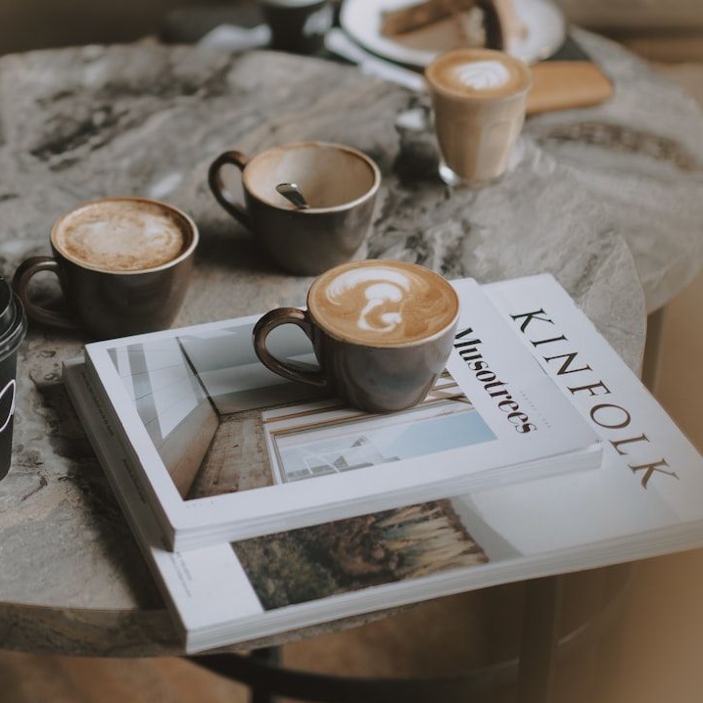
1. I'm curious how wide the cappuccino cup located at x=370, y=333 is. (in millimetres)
87 mm
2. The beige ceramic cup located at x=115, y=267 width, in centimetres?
8.5 cm
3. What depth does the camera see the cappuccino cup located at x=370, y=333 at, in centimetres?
115.0 cm
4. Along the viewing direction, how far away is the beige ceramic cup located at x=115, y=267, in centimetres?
125.2 cm
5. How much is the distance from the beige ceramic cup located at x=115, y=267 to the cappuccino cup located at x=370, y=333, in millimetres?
183 mm
